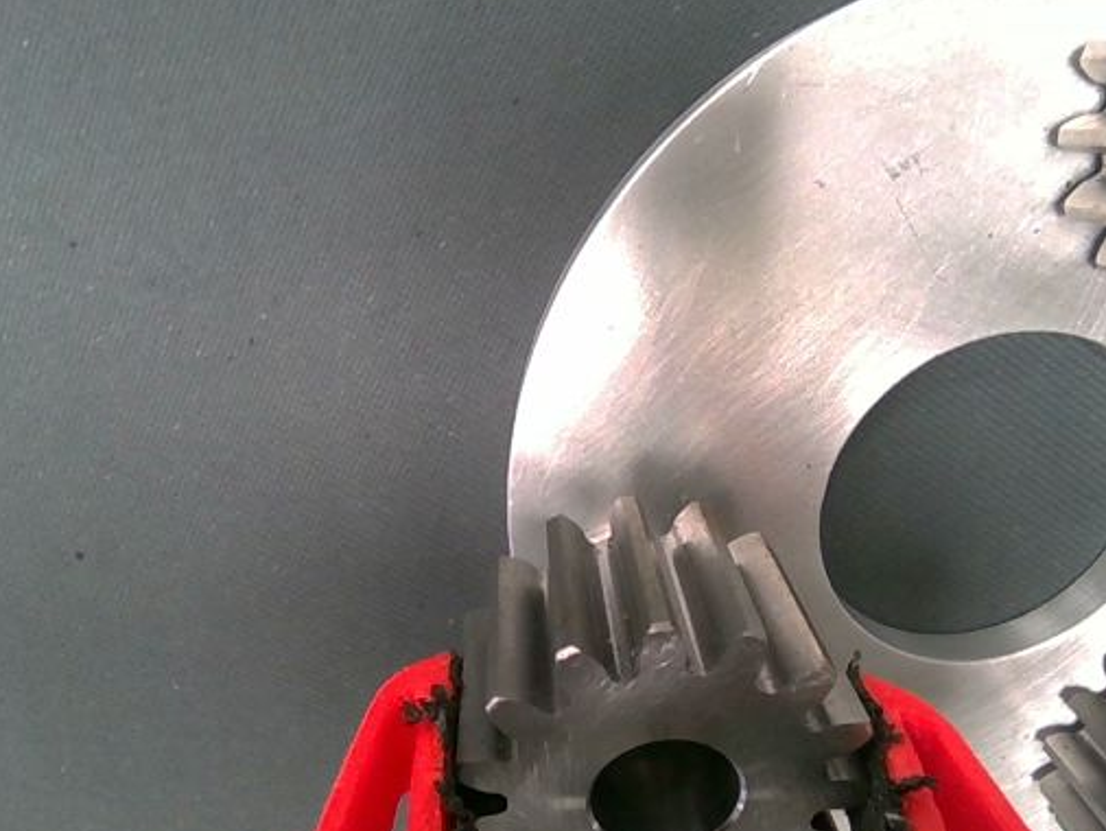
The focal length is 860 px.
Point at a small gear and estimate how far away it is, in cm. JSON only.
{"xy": [665, 729], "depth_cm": 8.0}
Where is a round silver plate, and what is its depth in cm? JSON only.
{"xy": [844, 217], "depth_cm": 10.4}
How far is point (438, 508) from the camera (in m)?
0.130
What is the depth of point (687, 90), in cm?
10.9
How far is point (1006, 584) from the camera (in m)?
0.132
